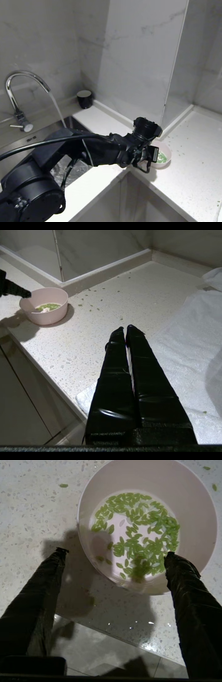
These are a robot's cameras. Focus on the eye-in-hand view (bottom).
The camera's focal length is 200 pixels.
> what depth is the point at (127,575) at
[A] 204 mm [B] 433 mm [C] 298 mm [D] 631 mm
[A]
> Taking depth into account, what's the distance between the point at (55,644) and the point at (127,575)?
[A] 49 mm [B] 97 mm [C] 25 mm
[B]
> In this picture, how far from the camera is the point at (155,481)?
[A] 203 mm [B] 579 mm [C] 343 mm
[A]
